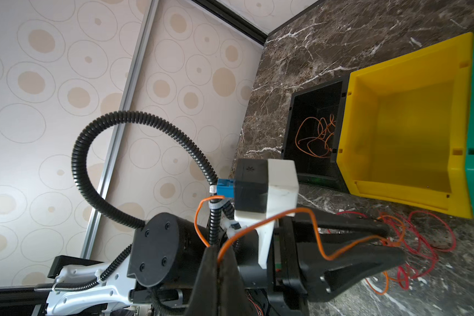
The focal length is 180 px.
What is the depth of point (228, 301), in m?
0.060
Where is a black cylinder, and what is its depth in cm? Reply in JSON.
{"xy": [167, 245], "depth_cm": 16.3}
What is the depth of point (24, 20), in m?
0.499
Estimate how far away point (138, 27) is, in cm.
60.5
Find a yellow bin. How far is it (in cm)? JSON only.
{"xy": [401, 155], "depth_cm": 27.6}
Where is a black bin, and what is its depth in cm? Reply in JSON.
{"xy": [319, 101], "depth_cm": 39.6}
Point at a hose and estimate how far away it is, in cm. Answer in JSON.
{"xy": [123, 116], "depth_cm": 13.0}
